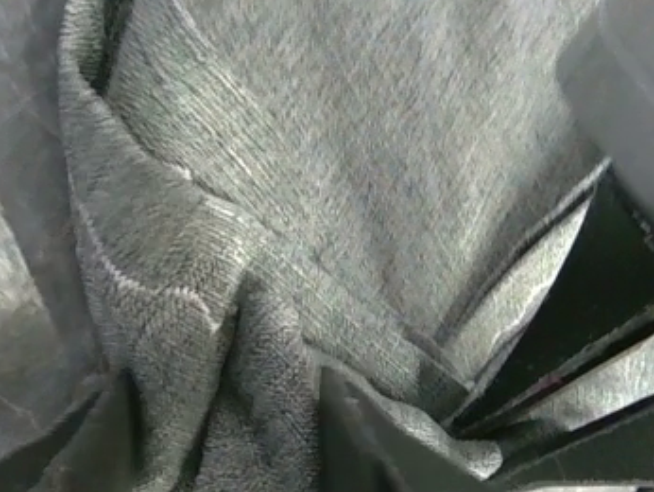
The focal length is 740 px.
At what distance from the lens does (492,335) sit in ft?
0.84

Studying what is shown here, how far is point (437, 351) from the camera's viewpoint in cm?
22.6

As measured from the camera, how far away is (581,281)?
0.16 m

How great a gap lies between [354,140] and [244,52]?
0.04 m

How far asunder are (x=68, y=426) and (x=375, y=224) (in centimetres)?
11.2

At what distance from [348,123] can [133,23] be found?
2.62 inches

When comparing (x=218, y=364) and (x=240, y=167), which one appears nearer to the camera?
(x=218, y=364)

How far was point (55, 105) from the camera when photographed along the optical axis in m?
0.13

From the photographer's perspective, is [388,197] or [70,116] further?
[388,197]

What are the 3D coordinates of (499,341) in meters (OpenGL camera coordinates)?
(0.059, -0.033, -0.262)

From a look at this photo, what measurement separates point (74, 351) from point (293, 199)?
6.2cm

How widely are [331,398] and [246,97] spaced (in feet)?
0.23

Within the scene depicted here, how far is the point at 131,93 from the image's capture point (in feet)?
0.46

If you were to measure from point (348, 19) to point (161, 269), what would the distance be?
0.09 meters

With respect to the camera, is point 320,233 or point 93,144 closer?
point 93,144

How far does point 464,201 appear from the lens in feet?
0.76

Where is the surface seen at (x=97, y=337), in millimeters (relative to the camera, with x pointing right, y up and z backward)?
(-45, -18, -142)

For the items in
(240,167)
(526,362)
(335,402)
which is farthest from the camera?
(526,362)

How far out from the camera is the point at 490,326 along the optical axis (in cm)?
25.3

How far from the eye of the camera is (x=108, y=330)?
0.13 metres

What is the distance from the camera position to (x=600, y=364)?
169 mm

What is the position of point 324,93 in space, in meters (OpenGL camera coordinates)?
(-0.001, 0.036, -0.183)

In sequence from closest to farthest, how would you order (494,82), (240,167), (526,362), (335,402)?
(335,402)
(240,167)
(526,362)
(494,82)
